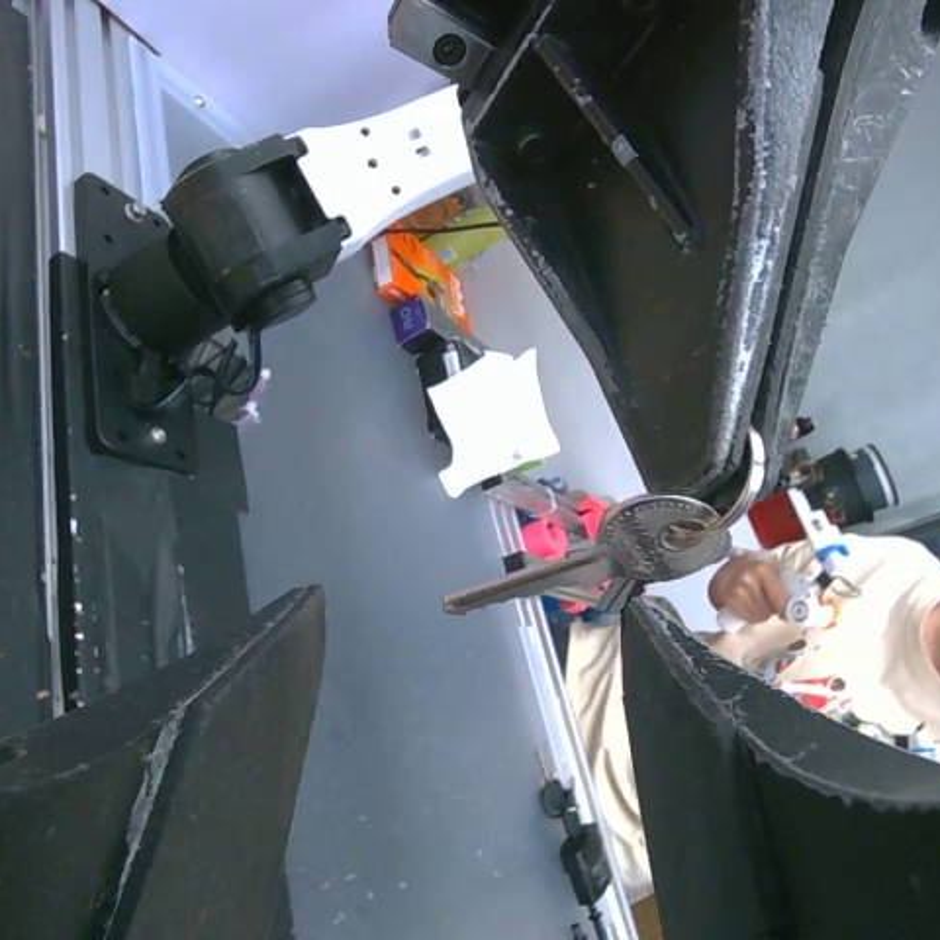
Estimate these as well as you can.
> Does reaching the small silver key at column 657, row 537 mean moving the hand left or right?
right
